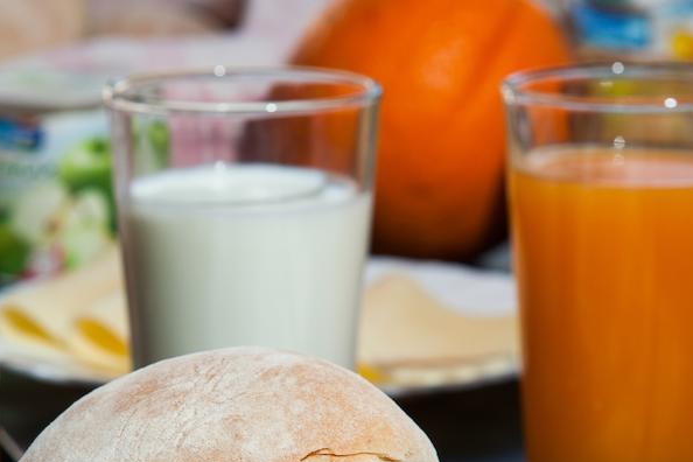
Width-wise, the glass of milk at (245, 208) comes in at 7.3 centimetres.
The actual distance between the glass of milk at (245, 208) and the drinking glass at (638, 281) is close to 11.4 centimetres.
